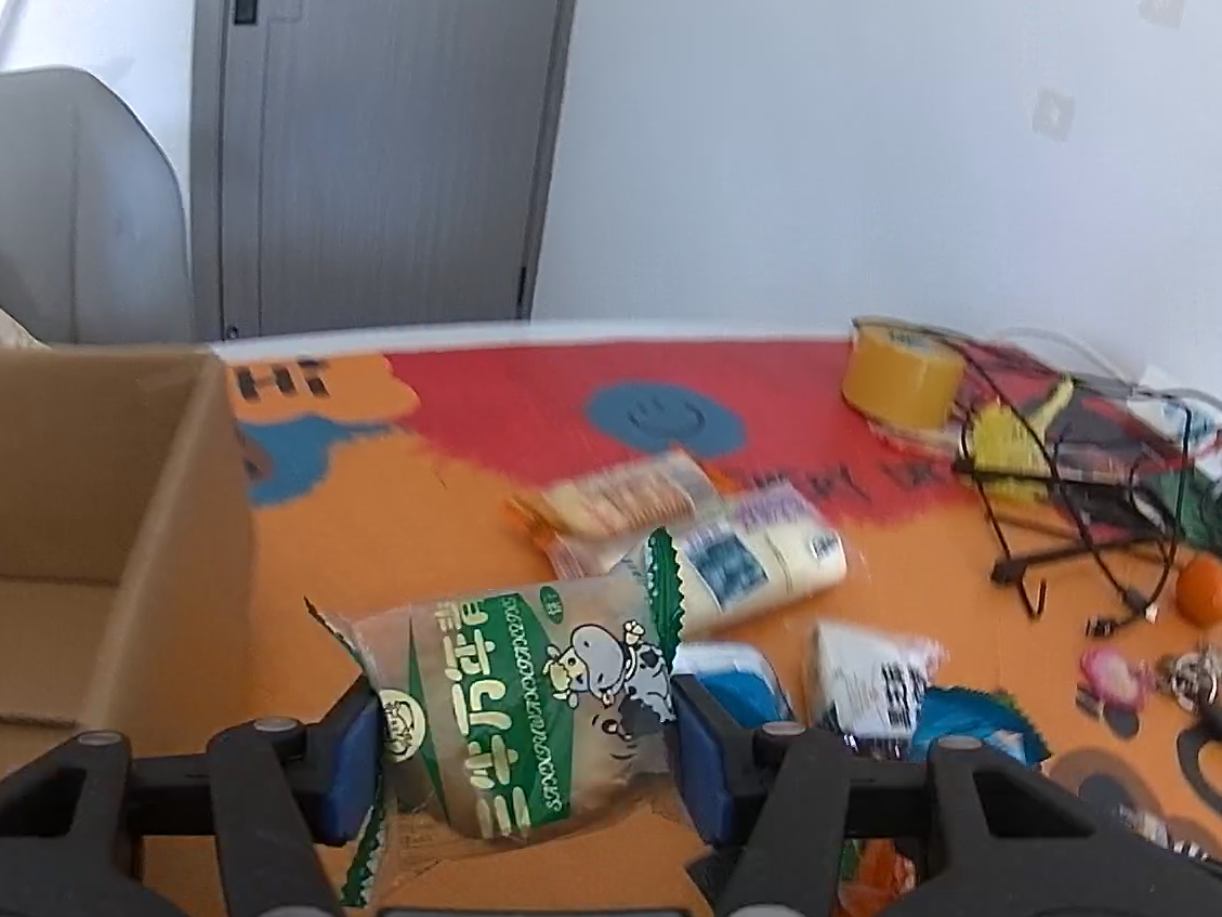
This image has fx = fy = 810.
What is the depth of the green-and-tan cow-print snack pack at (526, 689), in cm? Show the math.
Physical size: about 4.1 cm
Edge pixels: (501, 594), (562, 825)
Apparent size = sqrt((562 - 501)^2 + (825 - 594)^2) = 239 px
Distance from the camera = focal length * physical size / apparent size = 810 * 4.1 / 239 = 13.9 cm
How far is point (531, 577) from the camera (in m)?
0.320
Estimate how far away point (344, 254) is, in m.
1.824
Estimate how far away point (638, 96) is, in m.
1.466
